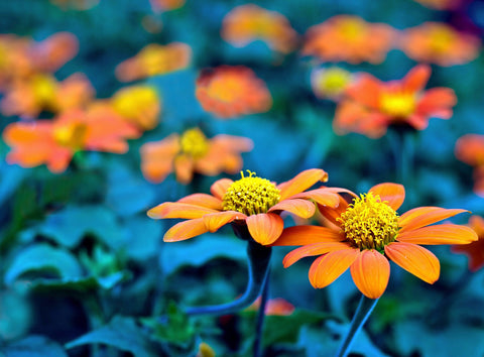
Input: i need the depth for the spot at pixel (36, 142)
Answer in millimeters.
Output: 363 mm
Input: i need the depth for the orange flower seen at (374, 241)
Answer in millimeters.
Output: 240 mm
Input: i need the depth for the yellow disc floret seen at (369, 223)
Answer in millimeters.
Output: 240 mm
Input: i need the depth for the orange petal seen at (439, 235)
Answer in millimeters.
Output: 231 mm
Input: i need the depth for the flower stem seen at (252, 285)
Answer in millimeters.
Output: 249 mm
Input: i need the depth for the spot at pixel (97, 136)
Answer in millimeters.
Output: 363 mm
